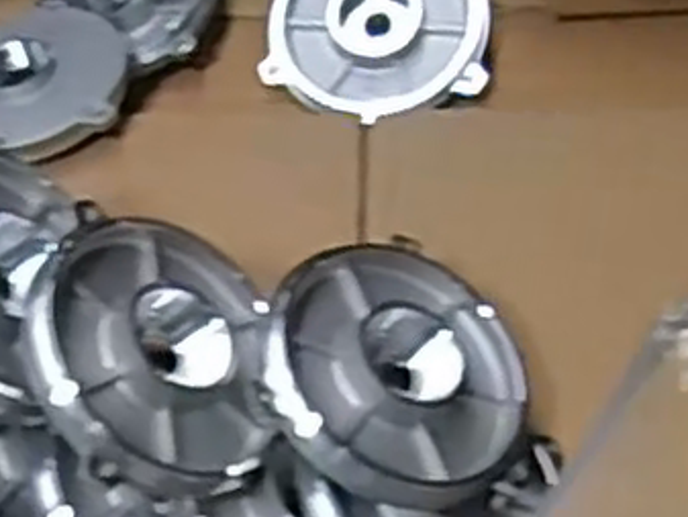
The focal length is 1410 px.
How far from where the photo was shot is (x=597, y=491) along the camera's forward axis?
40.1cm

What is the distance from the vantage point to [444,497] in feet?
1.79

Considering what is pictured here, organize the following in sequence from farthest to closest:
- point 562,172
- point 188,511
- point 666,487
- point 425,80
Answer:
1. point 562,172
2. point 425,80
3. point 188,511
4. point 666,487

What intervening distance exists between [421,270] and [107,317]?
143 millimetres

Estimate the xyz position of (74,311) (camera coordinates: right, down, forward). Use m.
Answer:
(-0.100, 0.020, 0.516)

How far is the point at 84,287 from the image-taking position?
1.726 feet

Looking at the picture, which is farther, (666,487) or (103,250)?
(103,250)

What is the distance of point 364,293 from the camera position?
22.94 inches

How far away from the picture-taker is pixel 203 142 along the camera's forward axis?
2.463ft

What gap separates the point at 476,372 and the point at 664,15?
34.5cm

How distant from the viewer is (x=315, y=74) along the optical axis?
78.0 centimetres

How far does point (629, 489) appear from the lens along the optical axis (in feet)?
1.28

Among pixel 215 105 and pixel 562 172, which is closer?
pixel 215 105

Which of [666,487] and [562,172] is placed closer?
[666,487]

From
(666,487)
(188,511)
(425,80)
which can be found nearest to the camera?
(666,487)

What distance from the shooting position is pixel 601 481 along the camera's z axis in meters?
0.40

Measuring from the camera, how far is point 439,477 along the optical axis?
1.787 feet

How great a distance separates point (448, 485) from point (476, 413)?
0.04m

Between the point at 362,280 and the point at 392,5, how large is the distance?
0.24m

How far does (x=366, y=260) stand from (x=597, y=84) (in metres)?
0.32

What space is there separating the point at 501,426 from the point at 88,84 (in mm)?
309

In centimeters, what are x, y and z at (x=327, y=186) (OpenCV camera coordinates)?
(-0.8, -3.6, 72.1)

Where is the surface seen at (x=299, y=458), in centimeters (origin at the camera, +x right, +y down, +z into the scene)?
(-1.7, 7.8, 54.5)
